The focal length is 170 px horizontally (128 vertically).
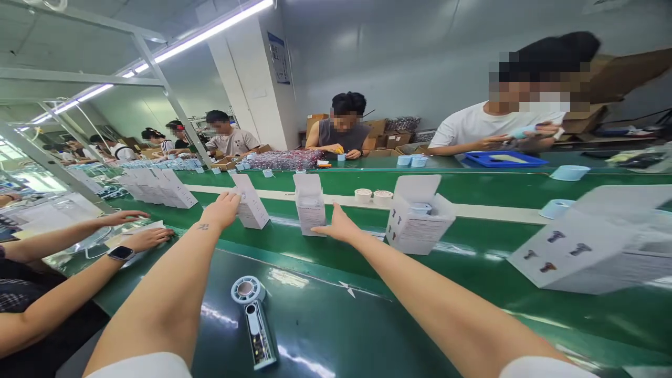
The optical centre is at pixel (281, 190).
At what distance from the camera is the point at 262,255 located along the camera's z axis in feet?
1.553

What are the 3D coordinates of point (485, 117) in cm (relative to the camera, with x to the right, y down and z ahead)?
(105.0, -50.0, 85.1)

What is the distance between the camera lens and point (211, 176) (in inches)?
58.58

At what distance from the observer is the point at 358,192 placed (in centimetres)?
60.7

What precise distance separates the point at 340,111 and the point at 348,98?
0.083 m

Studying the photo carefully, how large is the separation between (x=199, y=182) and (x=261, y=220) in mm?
1296

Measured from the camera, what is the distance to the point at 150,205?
1.013m

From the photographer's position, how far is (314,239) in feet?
1.708

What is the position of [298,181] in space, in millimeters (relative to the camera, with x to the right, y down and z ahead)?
(44, -31, 444)

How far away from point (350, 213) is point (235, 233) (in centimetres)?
48.6

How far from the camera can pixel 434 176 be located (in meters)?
0.332

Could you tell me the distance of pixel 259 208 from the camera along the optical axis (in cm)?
55.4

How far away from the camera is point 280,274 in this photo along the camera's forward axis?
405mm

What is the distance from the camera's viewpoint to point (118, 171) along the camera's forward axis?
8.177 feet

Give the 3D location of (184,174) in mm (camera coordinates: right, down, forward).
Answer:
(-984, -207, 1661)

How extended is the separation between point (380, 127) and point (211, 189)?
3029mm

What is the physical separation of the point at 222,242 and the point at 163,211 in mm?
617
